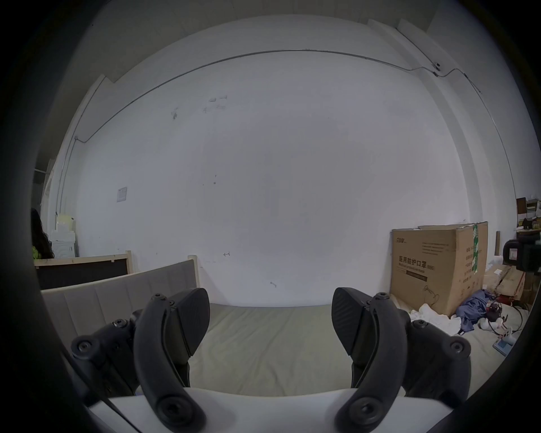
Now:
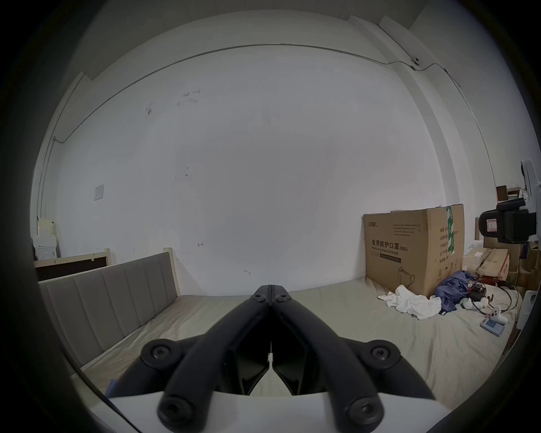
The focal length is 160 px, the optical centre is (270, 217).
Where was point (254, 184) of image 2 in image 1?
[284, 195]
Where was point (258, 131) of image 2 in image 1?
[288, 141]
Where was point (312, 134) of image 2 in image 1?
[342, 145]
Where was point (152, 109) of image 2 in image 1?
[177, 114]
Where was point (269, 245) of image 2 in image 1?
[297, 258]
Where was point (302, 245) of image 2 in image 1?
[330, 259]
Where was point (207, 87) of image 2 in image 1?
[234, 93]
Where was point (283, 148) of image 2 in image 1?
[314, 159]
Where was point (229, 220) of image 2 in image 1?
[257, 231]
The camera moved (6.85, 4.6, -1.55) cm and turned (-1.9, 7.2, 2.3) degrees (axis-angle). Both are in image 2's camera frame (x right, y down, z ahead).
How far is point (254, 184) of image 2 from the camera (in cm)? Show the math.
In image 1: (284, 195)
Lens distortion: small
With the camera's turn undone = (284, 195) rotated by (1.9, -7.2, -2.3) degrees = (263, 189)
Shift in x = 263 - 254 = 9 px, too small to triangulate
Depth ≈ 110.8 cm
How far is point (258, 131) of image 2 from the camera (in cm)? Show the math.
In image 1: (288, 141)
Lens distortion: too large to triangulate
Depth ≈ 112.6 cm
